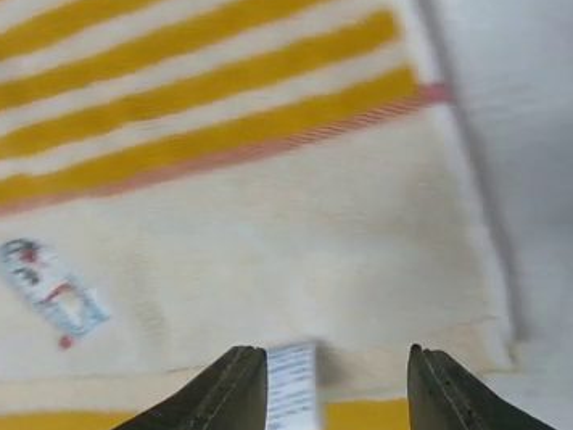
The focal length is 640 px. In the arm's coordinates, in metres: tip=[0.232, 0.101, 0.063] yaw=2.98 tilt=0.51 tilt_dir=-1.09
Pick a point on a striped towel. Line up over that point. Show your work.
Striped towel: at (160, 89)
Going straight down, the gripper lands at: (390, 249)
Gap right in the picture: about -0.078 m
Gap up in the picture: about 0.045 m
Picture right, in the arm's axes = (cos(yaw), sin(yaw)) = (cos(2.98), sin(2.98)) = (-0.987, 0.161)
Picture up, in the arm's axes = (-sin(yaw), cos(yaw)) = (-0.161, -0.987)
Move = gap right * picture right + gap up * picture up = -0.078 * (-0.987, 0.161) + 0.045 * (-0.161, -0.987) = (0.070, -0.057) m
Goal = tip + move = (0.232, 0.101) + (0.070, -0.057) = (0.302, 0.044) m
Length of the move = sqrt(0.070^2 + (-0.057)^2) = 0.090 m
Lined up before moving (within 0.02 m)? 0.090 >= 0.02, so no
